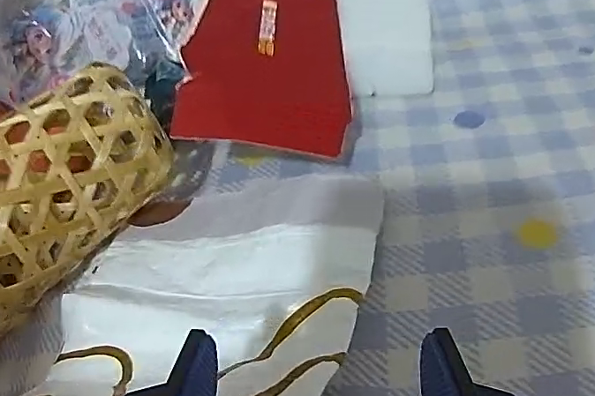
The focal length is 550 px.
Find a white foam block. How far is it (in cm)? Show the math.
Position in the image: (387, 33)
Edge pixels: (342, 42), (430, 35)
Span in pixels = √((430 - 342)² + (42 - 35)²) = 88 px
Actual span ≈ 4.7 cm
Distance from the camera = focal length · actual span / span in pixels = 550 · 4.7 / 88 = 29.4 cm
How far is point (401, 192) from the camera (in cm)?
22.9
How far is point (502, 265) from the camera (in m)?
0.191
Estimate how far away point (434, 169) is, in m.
0.235
